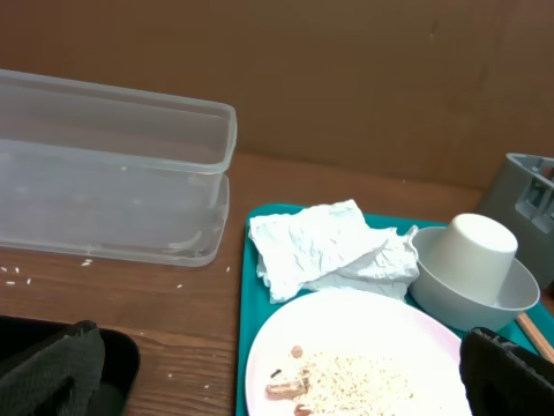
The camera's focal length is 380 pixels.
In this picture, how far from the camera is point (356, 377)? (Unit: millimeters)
273

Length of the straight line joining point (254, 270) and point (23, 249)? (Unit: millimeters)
208

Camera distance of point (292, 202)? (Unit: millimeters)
498

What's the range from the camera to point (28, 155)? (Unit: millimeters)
294

